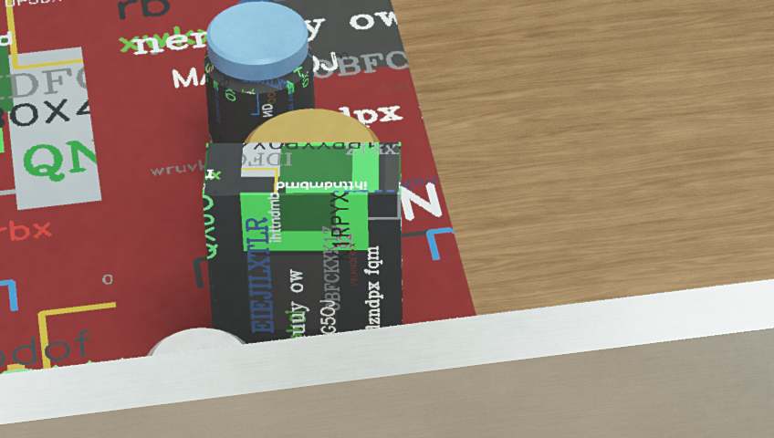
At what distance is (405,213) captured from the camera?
1589mm

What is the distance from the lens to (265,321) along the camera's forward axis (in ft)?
4.628

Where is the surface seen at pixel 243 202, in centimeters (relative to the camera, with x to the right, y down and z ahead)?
(-6.9, -0.8, 135.7)

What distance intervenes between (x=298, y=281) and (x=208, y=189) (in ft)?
0.234

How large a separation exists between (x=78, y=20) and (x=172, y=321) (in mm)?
276

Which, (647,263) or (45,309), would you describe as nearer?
(45,309)

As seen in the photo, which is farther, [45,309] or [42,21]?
[42,21]

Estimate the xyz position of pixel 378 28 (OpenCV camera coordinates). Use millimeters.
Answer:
(-5, -116, 1715)

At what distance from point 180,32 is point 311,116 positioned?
0.838 ft

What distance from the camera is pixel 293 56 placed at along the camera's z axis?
1520 mm

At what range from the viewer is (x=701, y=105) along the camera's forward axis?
302.3cm

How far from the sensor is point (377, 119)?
5.418ft

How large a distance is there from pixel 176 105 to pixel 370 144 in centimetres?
30.8

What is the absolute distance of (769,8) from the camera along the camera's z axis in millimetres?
3147

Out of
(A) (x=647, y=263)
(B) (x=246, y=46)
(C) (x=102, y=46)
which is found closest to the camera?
(B) (x=246, y=46)

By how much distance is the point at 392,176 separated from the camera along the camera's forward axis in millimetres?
1362

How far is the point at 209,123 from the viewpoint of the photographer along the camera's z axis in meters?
1.565

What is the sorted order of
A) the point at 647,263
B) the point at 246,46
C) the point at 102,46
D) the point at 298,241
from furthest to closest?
the point at 647,263 → the point at 102,46 → the point at 246,46 → the point at 298,241

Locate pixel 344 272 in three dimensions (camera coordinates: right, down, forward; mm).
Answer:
(-21, 26, 1388)

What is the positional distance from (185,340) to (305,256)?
8.9 centimetres

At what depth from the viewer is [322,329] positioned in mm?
1414

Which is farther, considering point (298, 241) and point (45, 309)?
point (45, 309)
